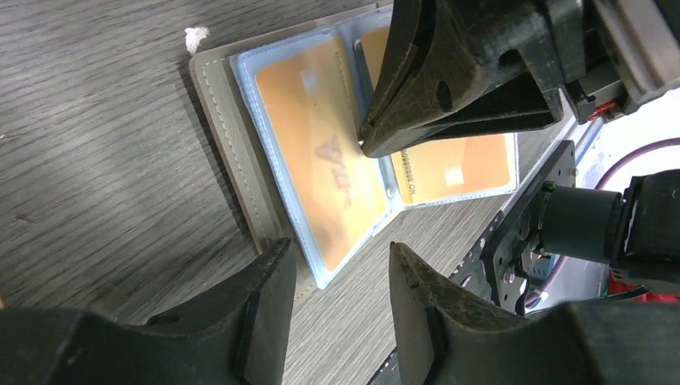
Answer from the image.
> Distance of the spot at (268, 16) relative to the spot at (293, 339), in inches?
around 5.3 inches
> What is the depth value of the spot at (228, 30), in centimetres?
around 13.4 centimetres
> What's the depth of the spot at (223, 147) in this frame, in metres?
around 0.131 metres
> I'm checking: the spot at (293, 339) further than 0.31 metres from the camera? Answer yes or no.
no
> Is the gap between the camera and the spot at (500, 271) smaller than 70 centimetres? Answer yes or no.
yes
